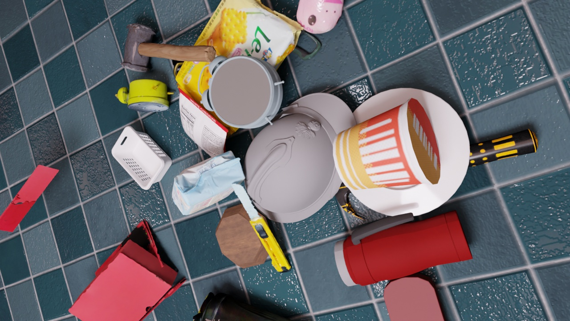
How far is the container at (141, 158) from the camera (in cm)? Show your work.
Opposite edges: (119, 136), (162, 179)
True size across the view: about 13.1 cm
Size in pixels = sqrt((162 - 119)^2 + (179 - 136)^2) = 61 px
Focal length: about 410 px
Distance = focal length * true size / size in pixels = 410 * 13.1 / 61 = 88.0 cm
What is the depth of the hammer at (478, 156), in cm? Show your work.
Opposite edges: (340, 206), (537, 145)
True size across the view: about 33.4 cm
Size in pixels = sqrt((537 - 340)^2 + (206 - 145)^2) = 206 px
Distance = focal length * true size / size in pixels = 410 * 33.4 / 206 = 66.5 cm
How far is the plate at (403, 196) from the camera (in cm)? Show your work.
Opposite edges: (414, 88), (415, 216)
True size across the view: about 20.6 cm
Size in pixels = sqrt((415 - 414)^2 + (216 - 88)^2) = 128 px
Distance = focal length * true size / size in pixels = 410 * 20.6 / 128 = 66.0 cm
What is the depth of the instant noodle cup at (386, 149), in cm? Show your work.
Opposite edges: (333, 149), (438, 149)
True size across the view: about 15.7 cm
Size in pixels = 438 - 333 = 105 px
Distance = focal length * true size / size in pixels = 410 * 15.7 / 105 = 61.3 cm
